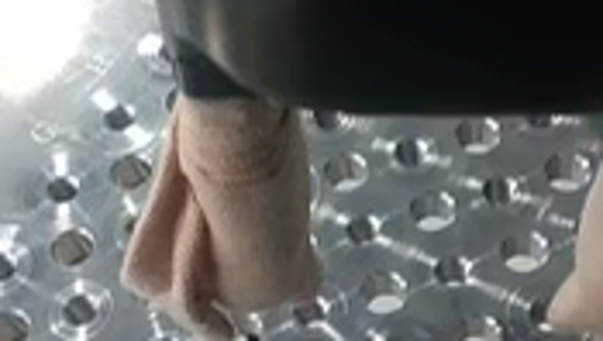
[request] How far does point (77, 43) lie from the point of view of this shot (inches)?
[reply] Around 9.5 inches.
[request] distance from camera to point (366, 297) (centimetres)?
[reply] Around 19.9 centimetres.
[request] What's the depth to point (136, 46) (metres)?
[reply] 0.239 metres or so.
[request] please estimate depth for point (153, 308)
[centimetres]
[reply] Roughly 20.5 centimetres from the viewpoint.
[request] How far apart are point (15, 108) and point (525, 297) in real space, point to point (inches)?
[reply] It comes to 4.6 inches.
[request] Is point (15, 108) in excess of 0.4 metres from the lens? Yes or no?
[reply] No
